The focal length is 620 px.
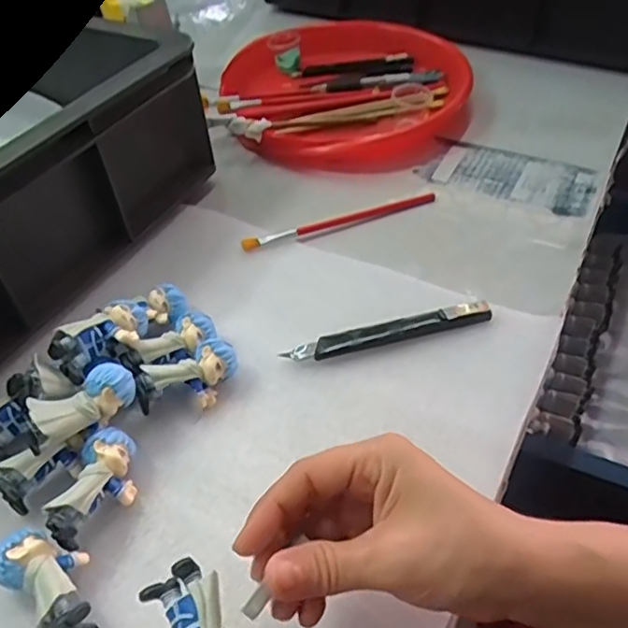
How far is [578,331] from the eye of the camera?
0.664 metres

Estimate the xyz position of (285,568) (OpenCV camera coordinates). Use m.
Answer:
(-0.011, 0.097, 0.238)

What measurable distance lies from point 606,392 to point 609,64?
40.4 centimetres

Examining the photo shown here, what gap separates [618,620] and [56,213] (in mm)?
422

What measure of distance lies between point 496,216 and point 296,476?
12.96 inches

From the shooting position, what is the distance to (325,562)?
0.242 m

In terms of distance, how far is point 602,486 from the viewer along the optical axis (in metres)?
0.509

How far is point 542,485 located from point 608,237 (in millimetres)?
383

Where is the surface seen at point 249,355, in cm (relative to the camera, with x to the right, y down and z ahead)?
(-4.2, 2.7, 41.1)

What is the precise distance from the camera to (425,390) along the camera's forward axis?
0.382 metres

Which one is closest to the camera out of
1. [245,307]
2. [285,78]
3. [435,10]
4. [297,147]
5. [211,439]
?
[211,439]

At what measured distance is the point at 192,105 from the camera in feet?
1.675

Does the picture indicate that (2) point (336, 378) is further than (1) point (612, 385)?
No

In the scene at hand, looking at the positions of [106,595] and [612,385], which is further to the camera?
[612,385]

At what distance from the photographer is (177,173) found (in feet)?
1.741

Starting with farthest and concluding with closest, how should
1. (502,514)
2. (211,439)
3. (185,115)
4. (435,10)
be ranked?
(435,10)
(185,115)
(211,439)
(502,514)

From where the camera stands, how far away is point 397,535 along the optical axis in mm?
237

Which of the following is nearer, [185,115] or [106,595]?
[106,595]

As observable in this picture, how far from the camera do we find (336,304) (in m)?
0.438

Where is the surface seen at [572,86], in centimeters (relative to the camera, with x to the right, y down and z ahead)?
(29.9, -26.3, 72.1)

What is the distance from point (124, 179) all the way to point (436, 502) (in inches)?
12.98

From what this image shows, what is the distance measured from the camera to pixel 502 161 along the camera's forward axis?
1.843 feet

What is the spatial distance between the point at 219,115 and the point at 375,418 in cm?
38.6
